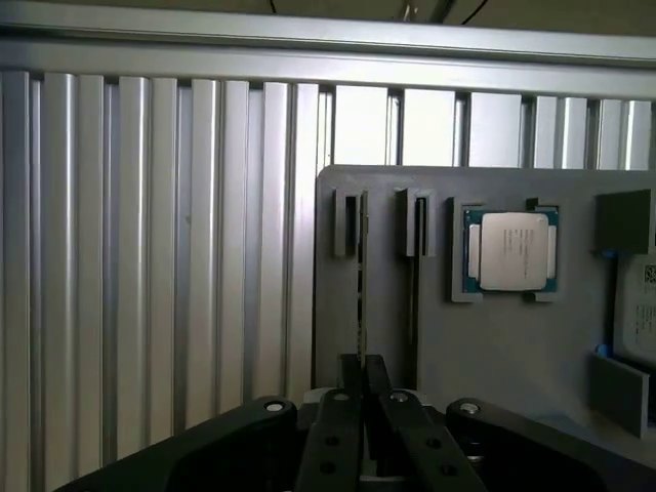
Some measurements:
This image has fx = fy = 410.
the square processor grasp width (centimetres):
5
